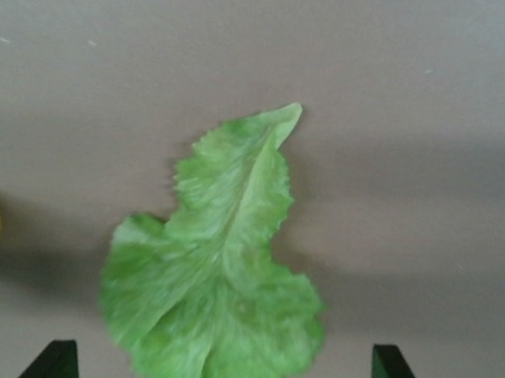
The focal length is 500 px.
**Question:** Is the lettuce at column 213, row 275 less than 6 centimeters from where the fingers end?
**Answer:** no

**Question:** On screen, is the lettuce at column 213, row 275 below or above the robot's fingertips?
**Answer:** above

